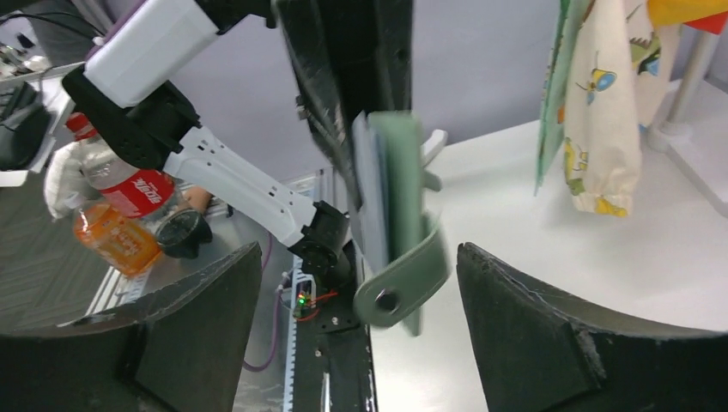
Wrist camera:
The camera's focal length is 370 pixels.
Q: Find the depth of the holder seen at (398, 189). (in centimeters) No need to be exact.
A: approximately 17 centimetres
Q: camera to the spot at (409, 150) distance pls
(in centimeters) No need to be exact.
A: approximately 16 centimetres
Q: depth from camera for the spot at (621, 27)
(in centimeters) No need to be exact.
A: approximately 33 centimetres
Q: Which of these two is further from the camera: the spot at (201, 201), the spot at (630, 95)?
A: the spot at (201, 201)
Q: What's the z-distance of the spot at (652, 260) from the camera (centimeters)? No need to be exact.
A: approximately 50 centimetres
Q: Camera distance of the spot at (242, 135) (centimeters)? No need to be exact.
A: approximately 80 centimetres
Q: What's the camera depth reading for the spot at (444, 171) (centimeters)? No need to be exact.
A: approximately 74 centimetres
